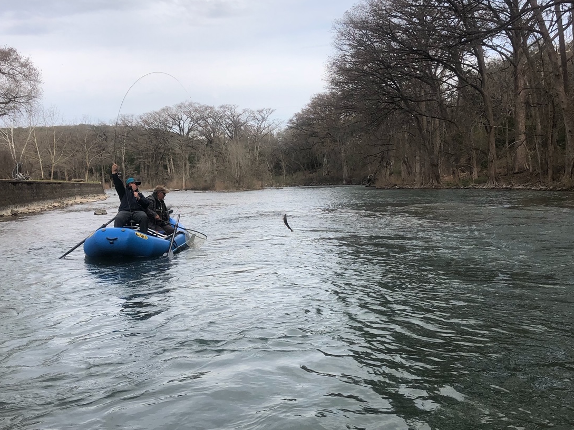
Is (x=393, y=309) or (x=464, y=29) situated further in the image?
(x=464, y=29)

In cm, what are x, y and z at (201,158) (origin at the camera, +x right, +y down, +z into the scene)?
(-1182, -775, 7084)

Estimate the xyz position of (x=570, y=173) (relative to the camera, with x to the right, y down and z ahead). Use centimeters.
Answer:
(1373, -197, 2490)

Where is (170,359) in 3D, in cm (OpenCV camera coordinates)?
(-116, 144, 499)

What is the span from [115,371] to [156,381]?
548 mm

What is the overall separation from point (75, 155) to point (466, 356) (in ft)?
254

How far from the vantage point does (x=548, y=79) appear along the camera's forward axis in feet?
88.8

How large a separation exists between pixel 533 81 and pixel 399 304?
96.6ft

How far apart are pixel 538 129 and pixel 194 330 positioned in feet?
101

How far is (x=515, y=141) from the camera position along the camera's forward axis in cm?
3225

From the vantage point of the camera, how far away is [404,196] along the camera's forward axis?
33.4 metres

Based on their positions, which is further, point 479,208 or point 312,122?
point 312,122

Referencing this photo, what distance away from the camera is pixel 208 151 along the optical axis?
7323 centimetres

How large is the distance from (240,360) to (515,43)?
2828 centimetres

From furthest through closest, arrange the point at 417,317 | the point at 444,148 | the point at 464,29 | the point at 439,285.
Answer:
1. the point at 444,148
2. the point at 464,29
3. the point at 439,285
4. the point at 417,317

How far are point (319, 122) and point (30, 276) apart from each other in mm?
60567

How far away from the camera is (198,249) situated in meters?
13.1

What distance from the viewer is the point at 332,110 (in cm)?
5608

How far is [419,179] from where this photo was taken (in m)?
45.0

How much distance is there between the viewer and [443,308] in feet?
20.5

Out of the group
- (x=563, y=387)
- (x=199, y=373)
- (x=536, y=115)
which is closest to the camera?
(x=563, y=387)

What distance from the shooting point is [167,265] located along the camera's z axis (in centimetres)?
1067

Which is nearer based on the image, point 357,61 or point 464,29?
point 464,29
